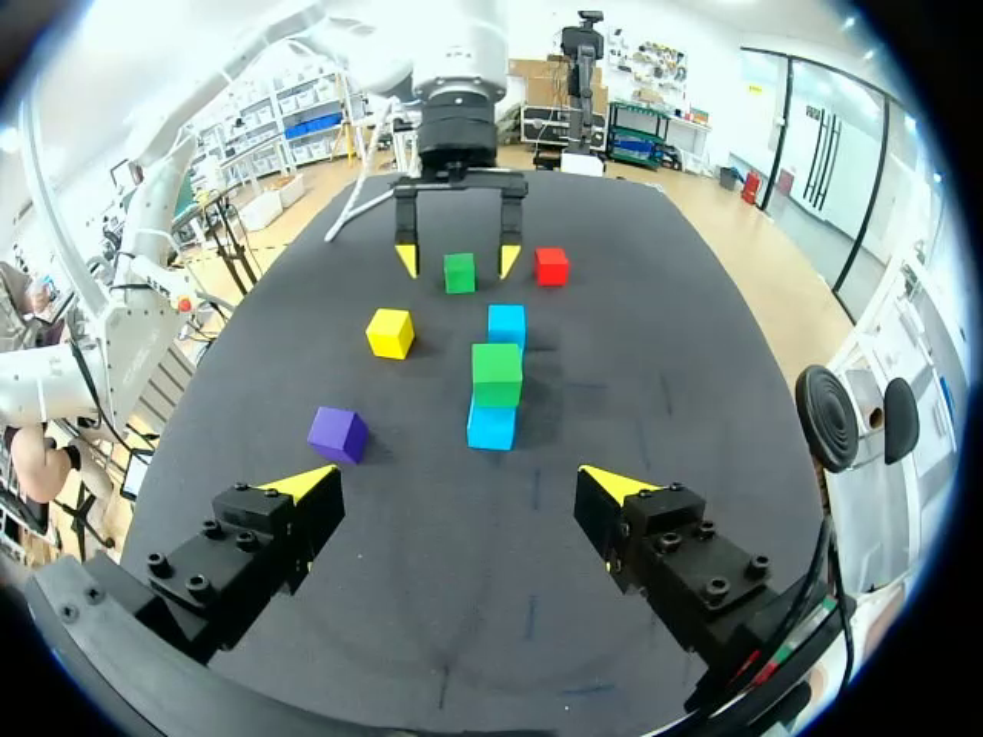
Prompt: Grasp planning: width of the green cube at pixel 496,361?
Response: 2.8 cm

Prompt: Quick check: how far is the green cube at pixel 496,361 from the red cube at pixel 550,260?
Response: 17.5 cm

